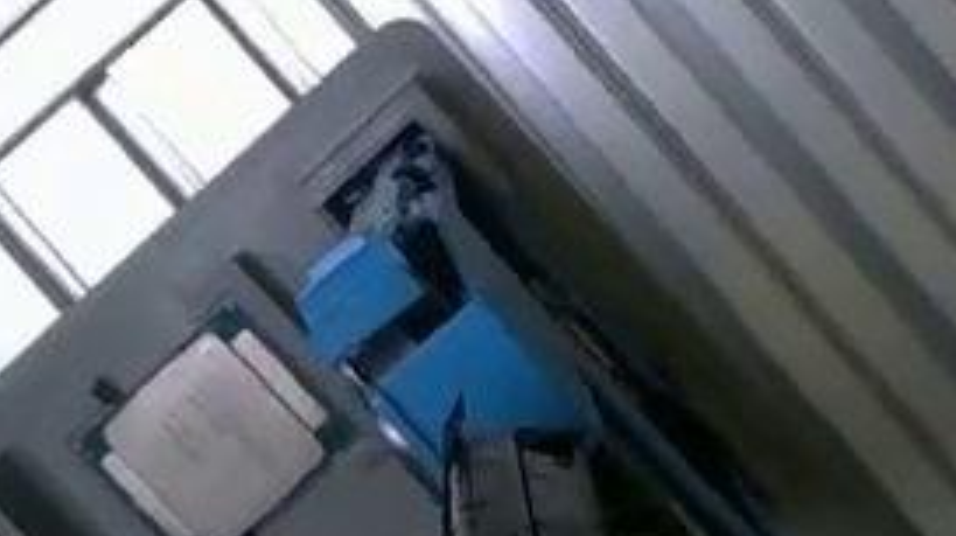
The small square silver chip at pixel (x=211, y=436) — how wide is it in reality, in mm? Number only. 49
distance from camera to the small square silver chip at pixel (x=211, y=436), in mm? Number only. 327
